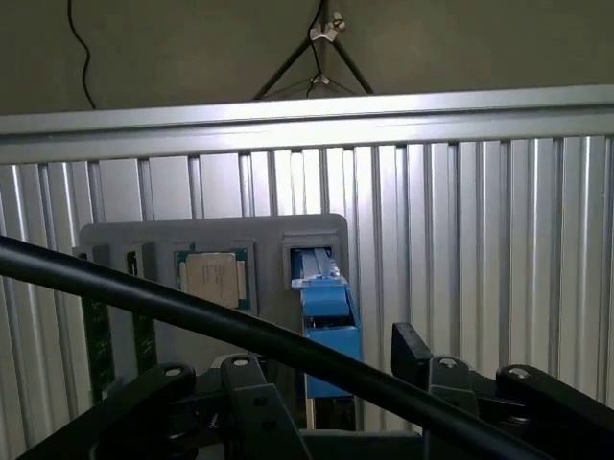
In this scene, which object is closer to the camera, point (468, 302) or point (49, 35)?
point (468, 302)

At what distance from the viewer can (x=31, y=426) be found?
0.312 metres

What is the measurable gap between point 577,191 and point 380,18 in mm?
1006

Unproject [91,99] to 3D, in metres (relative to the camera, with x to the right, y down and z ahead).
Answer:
(-0.637, -0.400, 1.106)

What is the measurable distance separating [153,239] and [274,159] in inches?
4.33

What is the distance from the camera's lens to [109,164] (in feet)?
0.948

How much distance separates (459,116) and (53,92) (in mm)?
1239

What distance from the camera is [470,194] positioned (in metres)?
0.291

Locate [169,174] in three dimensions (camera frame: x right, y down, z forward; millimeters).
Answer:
(-106, -46, 289)

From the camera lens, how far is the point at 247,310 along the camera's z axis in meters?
0.279

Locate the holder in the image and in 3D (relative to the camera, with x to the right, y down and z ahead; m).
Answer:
[125, 240], at (-0.137, 0.004, 0.283)

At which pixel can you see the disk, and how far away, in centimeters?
[326, 322], 13.5 centimeters

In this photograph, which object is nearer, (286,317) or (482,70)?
(286,317)

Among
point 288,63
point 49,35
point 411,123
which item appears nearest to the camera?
point 411,123

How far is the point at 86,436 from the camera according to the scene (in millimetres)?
72

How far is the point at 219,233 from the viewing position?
0.934 feet

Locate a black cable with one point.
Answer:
[192,316]

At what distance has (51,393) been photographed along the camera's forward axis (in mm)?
309

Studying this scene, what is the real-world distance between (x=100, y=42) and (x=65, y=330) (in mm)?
1098

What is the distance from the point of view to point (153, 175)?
28.9 centimetres
